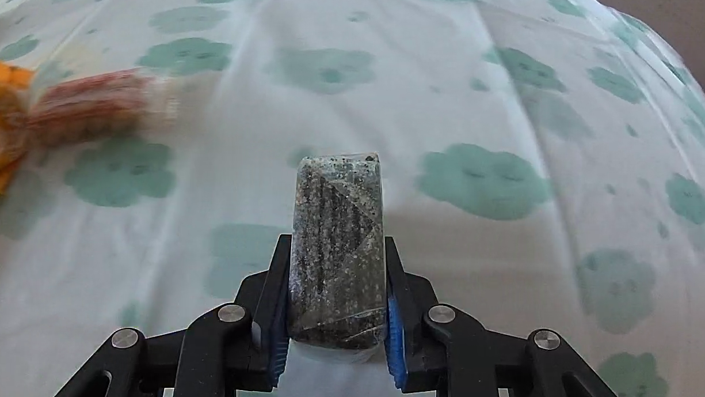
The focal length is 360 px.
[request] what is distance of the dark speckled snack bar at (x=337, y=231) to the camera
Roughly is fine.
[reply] It's roughly 4 inches from the lens.
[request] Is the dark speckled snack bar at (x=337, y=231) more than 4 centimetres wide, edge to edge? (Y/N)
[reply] N
